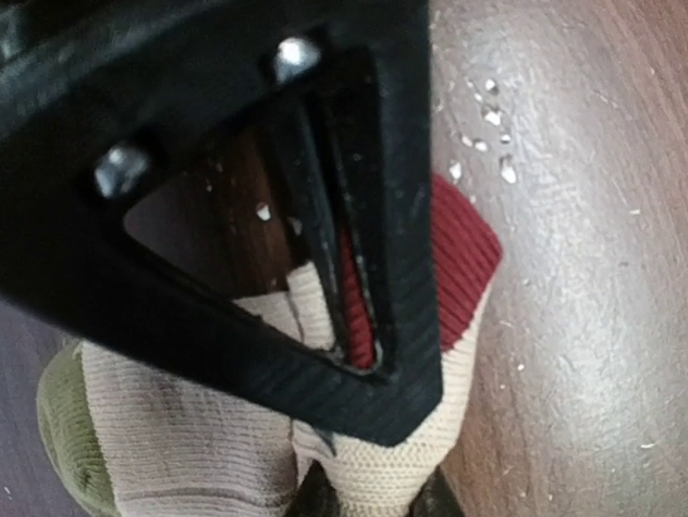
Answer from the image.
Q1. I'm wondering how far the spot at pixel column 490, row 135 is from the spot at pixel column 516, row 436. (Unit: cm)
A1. 7.6

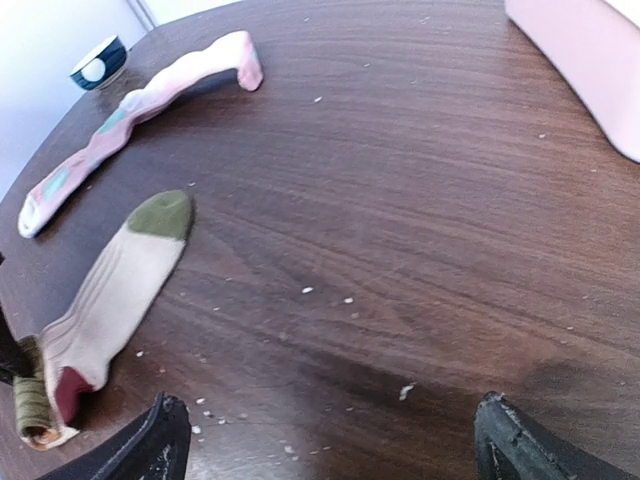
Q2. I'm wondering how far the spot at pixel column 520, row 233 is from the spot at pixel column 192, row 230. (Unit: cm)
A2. 19.0

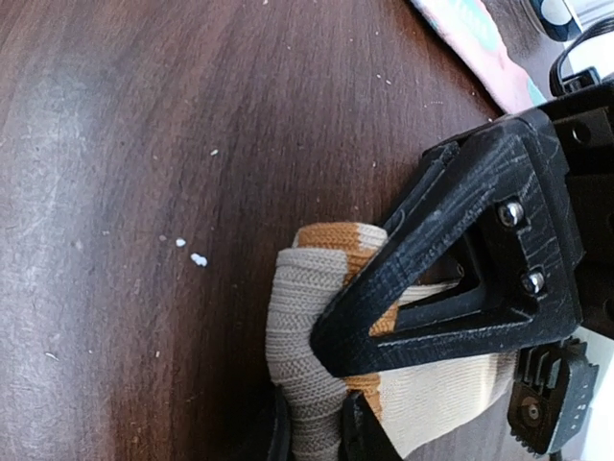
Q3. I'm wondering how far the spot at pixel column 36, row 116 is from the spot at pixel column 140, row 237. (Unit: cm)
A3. 4.9

